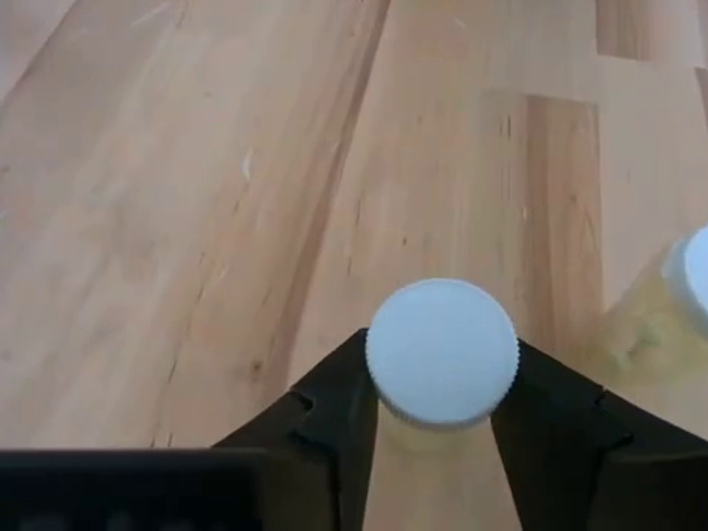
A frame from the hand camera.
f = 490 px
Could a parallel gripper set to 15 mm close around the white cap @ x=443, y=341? no
